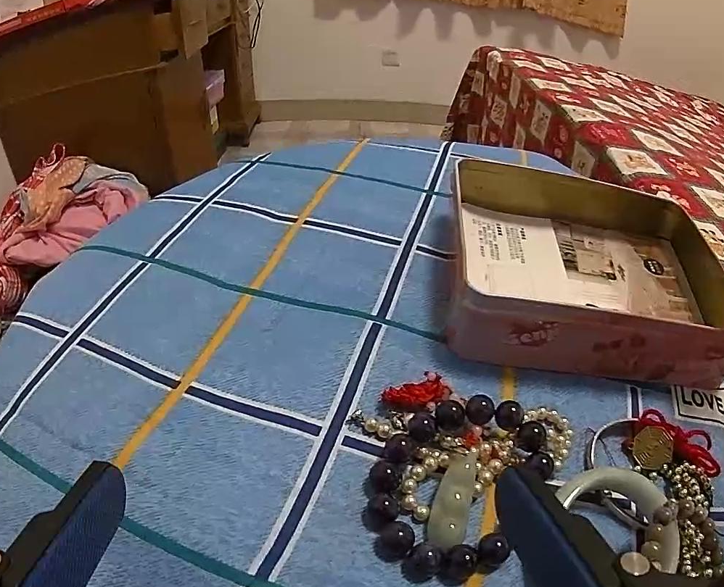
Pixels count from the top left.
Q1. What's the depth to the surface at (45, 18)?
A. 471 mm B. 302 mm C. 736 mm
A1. C.

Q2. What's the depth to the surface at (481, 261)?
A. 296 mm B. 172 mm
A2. A.

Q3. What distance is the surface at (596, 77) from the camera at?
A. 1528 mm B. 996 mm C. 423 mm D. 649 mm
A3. B.

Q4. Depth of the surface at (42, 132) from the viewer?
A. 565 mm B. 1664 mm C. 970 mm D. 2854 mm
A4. C.

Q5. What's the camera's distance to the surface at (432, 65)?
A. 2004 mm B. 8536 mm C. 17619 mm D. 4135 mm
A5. A.

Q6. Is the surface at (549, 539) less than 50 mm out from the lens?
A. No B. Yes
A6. A.

